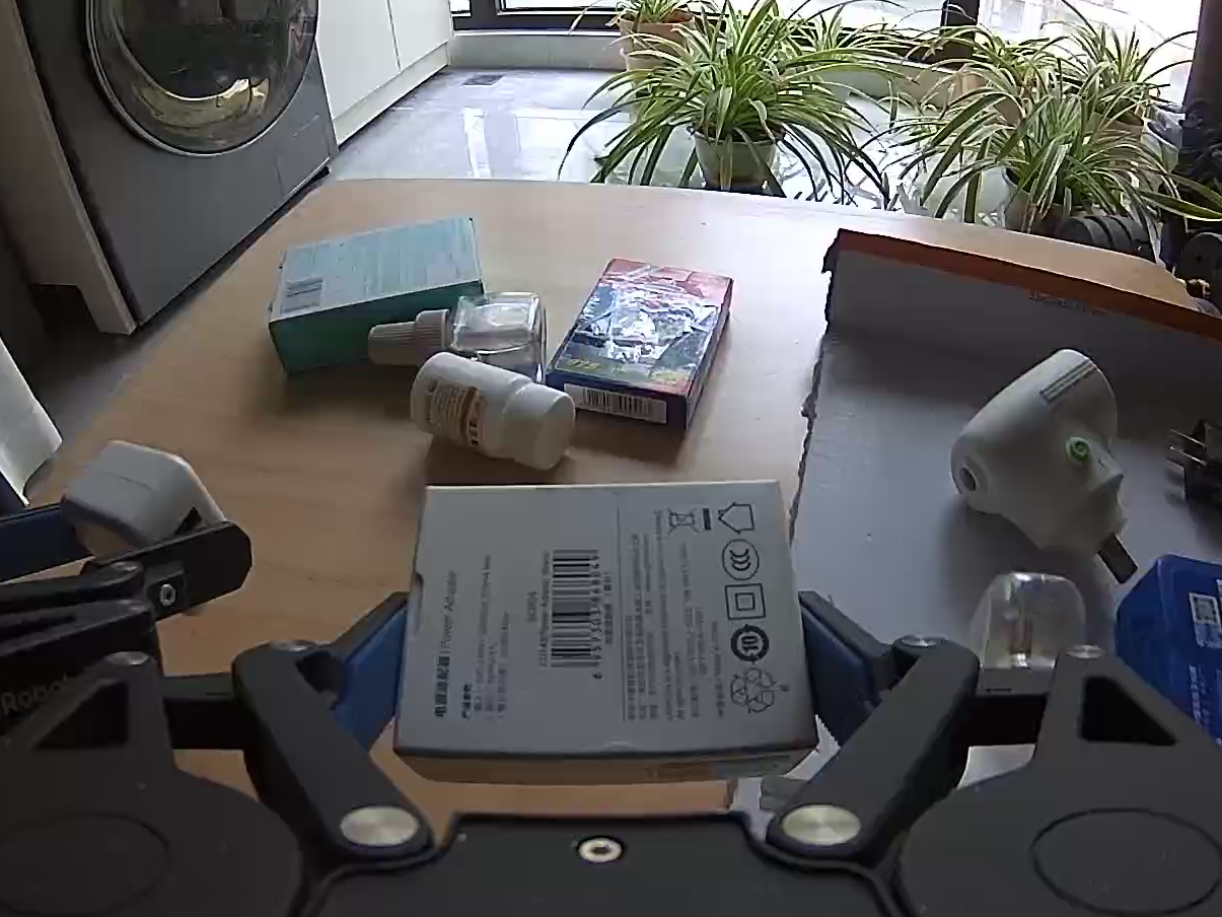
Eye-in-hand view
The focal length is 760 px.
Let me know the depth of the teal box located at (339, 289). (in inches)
Depth: 12.7 inches.
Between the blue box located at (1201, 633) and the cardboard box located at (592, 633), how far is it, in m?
approx 0.189 metres
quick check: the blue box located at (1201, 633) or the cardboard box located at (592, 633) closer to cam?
The cardboard box is closest.
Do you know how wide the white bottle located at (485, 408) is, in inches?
I'd say 1.2 inches.
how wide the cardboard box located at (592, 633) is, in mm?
I'd say 66 millimetres.
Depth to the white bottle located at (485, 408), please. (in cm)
It's roughly 26.4 centimetres from the lens.
